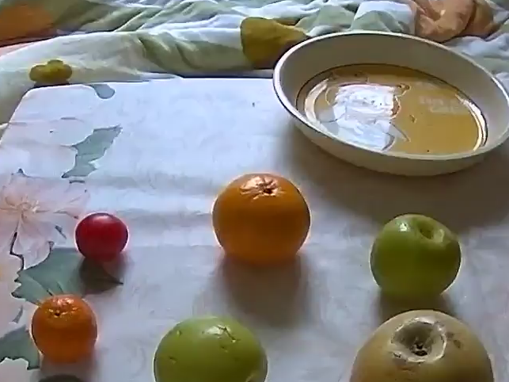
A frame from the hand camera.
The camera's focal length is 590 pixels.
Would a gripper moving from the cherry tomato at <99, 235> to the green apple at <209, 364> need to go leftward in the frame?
no
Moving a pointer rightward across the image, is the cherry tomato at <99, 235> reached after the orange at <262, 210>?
no
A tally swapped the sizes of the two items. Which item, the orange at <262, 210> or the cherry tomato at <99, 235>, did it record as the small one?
the orange
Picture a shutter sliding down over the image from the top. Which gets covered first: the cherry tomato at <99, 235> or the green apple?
the cherry tomato
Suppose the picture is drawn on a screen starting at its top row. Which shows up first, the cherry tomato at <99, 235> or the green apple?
the cherry tomato
